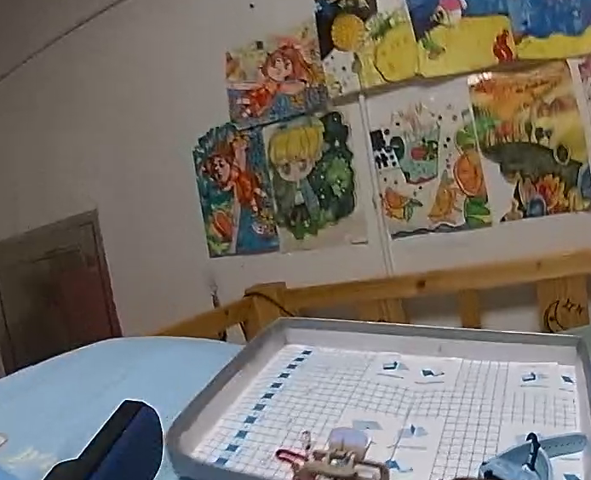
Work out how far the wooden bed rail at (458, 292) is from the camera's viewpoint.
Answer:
1.18 metres.
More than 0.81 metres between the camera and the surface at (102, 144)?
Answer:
Yes.
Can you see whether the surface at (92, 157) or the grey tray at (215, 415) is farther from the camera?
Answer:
The surface at (92, 157).
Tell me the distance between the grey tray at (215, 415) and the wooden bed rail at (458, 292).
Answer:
0.84 metres.
